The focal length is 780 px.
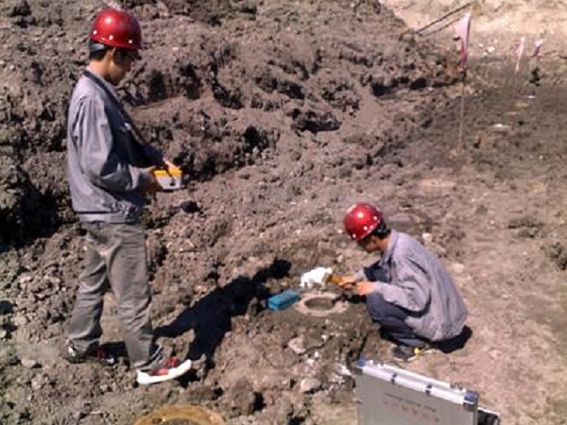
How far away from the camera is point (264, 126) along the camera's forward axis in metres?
9.10

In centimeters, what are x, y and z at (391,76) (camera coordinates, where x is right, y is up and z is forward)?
(168, 210, 1210)

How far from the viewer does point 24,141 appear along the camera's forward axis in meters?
6.97

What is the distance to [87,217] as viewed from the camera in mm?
4715

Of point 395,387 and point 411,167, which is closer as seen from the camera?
point 395,387

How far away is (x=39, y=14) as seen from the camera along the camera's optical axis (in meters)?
8.76

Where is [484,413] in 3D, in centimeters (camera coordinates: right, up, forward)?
(108, -108, 419)

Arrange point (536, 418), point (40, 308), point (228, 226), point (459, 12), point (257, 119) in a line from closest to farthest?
point (536, 418), point (40, 308), point (228, 226), point (257, 119), point (459, 12)

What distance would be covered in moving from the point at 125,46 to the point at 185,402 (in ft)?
7.27

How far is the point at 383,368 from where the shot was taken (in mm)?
4172

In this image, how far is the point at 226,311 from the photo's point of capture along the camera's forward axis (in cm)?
605

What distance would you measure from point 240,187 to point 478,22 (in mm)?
9527

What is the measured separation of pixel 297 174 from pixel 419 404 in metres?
4.88

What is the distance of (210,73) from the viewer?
895 cm

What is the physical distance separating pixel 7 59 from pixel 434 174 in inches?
188

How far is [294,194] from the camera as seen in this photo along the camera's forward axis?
8344mm

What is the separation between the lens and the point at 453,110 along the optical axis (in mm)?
11258

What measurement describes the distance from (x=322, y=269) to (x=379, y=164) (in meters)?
2.93

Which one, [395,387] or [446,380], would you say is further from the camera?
[446,380]

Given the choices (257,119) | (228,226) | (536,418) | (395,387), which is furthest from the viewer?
(257,119)

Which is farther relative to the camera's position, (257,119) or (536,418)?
(257,119)

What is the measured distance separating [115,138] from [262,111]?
4.81m

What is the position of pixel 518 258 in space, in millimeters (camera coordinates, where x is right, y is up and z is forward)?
(2085, -407, 6930)
